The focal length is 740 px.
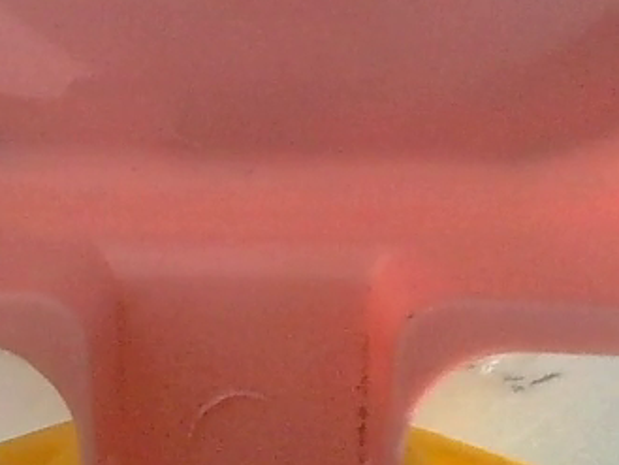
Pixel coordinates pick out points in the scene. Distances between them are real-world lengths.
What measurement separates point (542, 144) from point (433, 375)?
4.2 cm

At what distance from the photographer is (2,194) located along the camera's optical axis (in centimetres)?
7.9

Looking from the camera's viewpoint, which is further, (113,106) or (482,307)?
(113,106)

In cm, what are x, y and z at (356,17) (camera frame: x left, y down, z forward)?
(-0.5, -2.4, 8.2)

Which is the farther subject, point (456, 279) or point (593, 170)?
point (593, 170)

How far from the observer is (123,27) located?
8.1 cm

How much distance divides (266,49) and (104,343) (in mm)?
39

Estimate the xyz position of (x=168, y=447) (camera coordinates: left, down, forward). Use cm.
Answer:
(1.3, 2.0, 6.9)

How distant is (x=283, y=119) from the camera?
86 mm

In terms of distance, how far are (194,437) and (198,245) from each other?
0.018 metres

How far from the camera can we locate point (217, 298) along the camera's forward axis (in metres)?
0.065

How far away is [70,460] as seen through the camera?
3.18 inches

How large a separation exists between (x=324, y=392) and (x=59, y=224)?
0.031 metres

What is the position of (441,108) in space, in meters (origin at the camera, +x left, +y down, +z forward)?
(-0.015, -0.014, 0.086)

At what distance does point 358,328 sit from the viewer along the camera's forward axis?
0.218 ft

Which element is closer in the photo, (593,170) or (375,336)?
(375,336)

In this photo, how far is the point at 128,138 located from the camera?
3.35 inches

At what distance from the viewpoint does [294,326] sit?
66 millimetres

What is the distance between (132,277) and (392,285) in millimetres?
22

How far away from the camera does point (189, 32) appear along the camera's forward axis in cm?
8.1

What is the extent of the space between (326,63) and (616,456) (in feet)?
0.217
